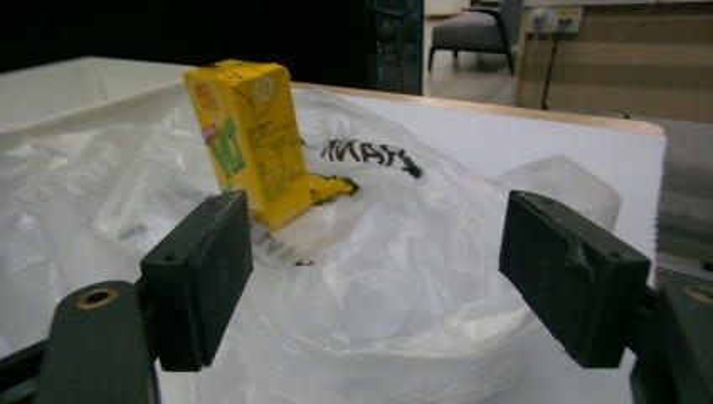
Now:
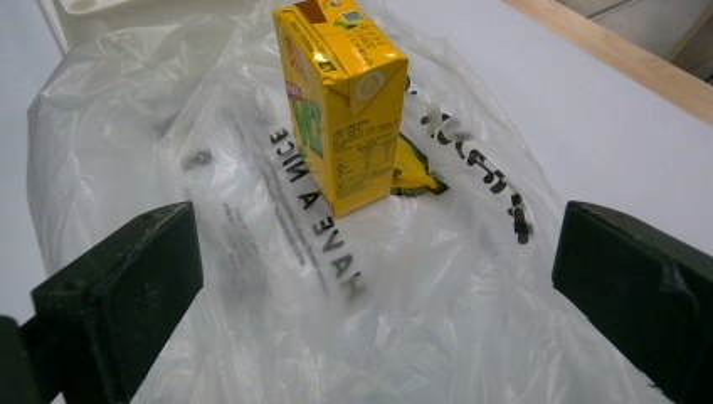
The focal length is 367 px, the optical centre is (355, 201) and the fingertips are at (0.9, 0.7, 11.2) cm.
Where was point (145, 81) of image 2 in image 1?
[75, 171]
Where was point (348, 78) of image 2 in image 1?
[247, 80]
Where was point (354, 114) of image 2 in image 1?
[259, 113]
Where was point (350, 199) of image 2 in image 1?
[279, 205]
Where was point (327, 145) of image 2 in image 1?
[245, 146]
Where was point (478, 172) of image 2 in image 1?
[373, 162]
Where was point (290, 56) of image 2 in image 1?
[202, 102]
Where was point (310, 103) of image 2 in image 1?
[224, 127]
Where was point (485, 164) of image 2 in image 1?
[373, 149]
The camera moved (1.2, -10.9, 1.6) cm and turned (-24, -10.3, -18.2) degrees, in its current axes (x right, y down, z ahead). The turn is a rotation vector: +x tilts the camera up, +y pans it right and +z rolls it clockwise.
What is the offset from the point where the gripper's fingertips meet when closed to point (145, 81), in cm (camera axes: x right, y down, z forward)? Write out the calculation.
Match in image 1: (75, 171)
Lens distortion: small
Without the rotation = (75, 171) rotated by (24, 10.3, 18.2) degrees = (178, -70)
Shift in y = -70 - 81 = -151 px
Pixels from centre = -70 - 201 = -271 px
Depth = (focal length * move down - pixels from centre * move ahead) / shift = (367 * (-10.9) - (-271) * 1.6) / (-151) = (-4000.3 - (-433.6)) / (-151) = -3566.7 / (-151) = 23.6 cm
Right of the camera ≈ -13.7 cm
Down from the camera ≈ -7.8 cm
Offset = (right, down, depth) - fingertips = (-13.7, -7.8, 23.6) - (0.9, 0.7, 11.2) = (-14.6, -8.5, 12.4) cm
If I closed now, would that point be between the fingertips? no
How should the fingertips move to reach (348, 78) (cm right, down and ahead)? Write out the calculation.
Match in image 1: (247, 80)
Lens distortion: small
Without the rotation = (247, 80) rotated by (24, 10.3, 18.2) degrees = (377, -150)
Shift in y = -150 - 78 = -228 px
Pixels from centre = -150 - 201 = -351 px
Depth = (focal length * move down - pixels from centre * move ahead) / shift = (367 * (-10.9) - (-351) * 1.6) / (-228) = (-4000.3 - (-561.6)) / (-228) = -3438.7 / (-228) = 15.1 cm
Right of the camera = (x - centre x) * depth / focal length = (348 - 355) * 15.1 / 367 = -0.3 cm
Down from the camera = (y - centre y) * depth / focal length = (78 - 201) * 15.1 / 367 = -5.1 cm
Offset = (right, down, depth) - fingertips = (-0.3, -5.1, 15.1) - (0.9, 0.7, 11.2) = (-1.2, -5.8, 3.9) cm
If I closed now, would that point be between the fingertips? no
